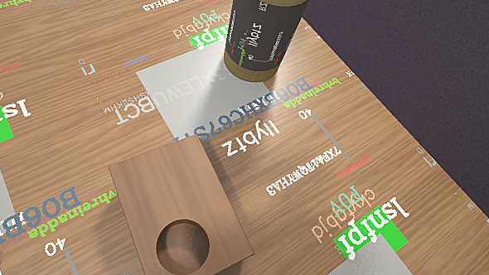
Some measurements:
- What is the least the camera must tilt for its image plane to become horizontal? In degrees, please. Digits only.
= 29
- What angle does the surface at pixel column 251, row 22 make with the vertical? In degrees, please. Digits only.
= 0
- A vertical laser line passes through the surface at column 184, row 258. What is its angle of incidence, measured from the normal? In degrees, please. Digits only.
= 0
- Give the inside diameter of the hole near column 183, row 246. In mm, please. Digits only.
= 29
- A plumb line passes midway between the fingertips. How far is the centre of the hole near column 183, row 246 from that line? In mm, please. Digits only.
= 21
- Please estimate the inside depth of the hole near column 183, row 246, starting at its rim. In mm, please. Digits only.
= 14
